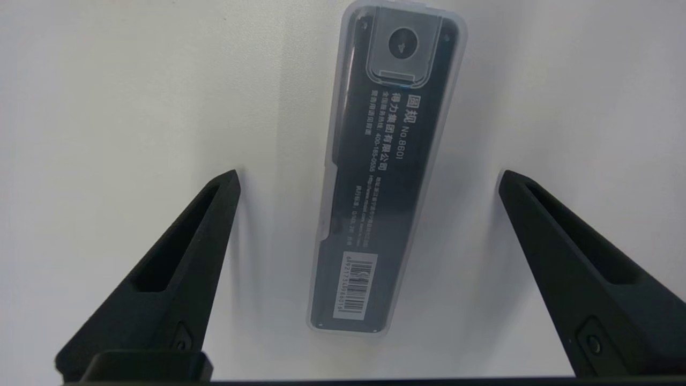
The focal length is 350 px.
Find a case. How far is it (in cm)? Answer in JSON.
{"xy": [403, 38], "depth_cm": 10.1}
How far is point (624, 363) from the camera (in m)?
0.067
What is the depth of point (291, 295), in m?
0.166
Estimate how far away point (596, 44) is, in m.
0.114
